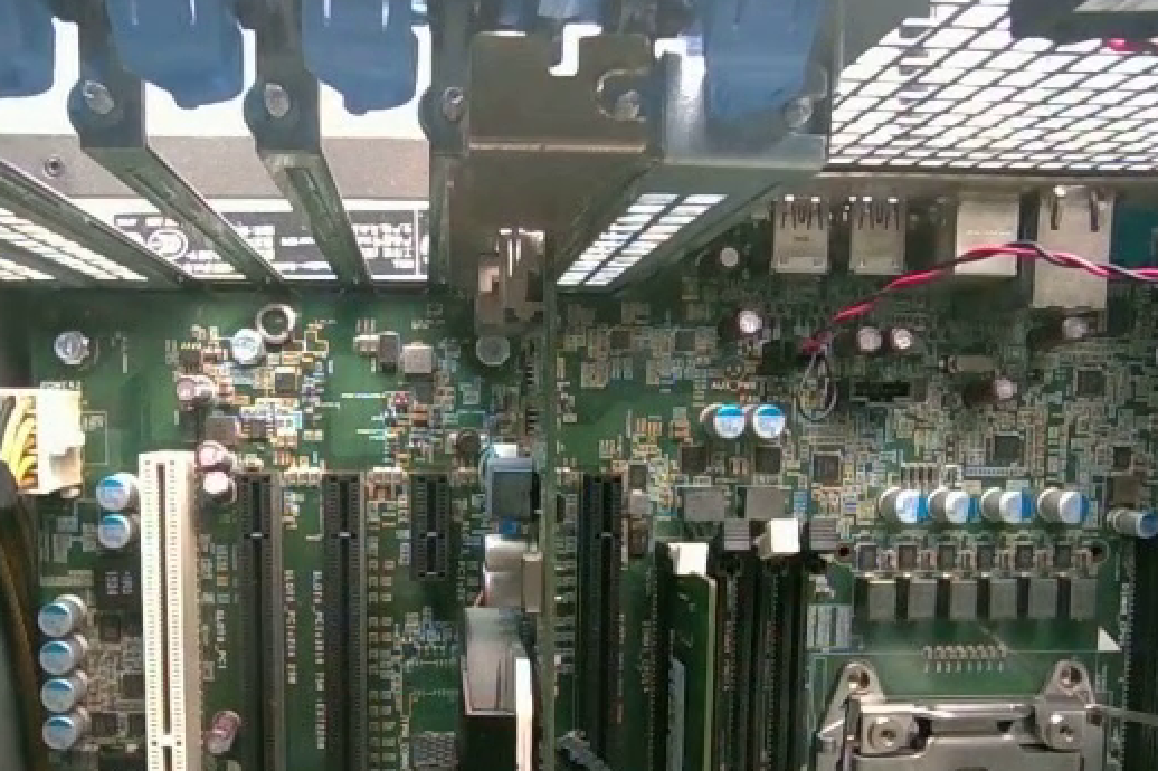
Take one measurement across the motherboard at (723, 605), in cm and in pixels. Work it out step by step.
Real size ≈ 27.1 cm
Edge pixels: (43, 656), (1131, 576)
Apparent size = √((1131 − 43)² + (656 − 576)²) = 1091 px
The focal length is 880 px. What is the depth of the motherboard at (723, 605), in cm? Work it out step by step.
Distance = focal length × real size / apparent size = 880 × 27.1 / 1091 = 21.9 cm
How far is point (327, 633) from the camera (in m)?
0.215
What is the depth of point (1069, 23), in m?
0.084
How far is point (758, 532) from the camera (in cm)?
20.6
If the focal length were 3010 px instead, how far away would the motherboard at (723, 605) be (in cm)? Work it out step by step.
Distance = focal length × real size / apparent size = 3010 × 27.1 / 1091 = 74.8 cm
